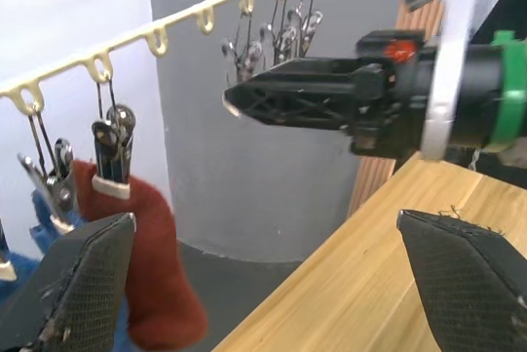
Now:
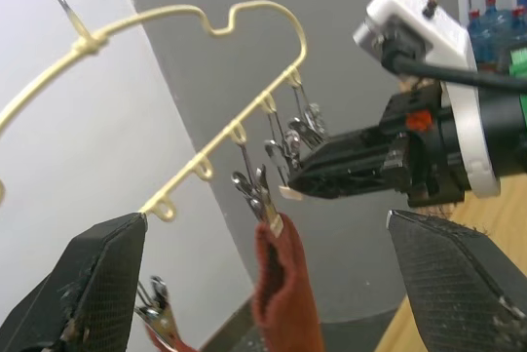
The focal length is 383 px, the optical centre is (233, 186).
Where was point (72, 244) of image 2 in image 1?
on the gripper
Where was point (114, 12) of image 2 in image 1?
out of view
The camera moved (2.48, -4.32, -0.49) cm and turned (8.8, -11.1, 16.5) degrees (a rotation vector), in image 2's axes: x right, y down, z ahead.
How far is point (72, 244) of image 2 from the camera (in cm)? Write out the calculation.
Match in image 1: it moves with the camera, so can't triangulate
Depth by eye: about 7.8 cm
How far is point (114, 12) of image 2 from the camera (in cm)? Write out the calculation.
Match in image 1: out of view, so can't triangulate
Depth by eye: about 86.6 cm
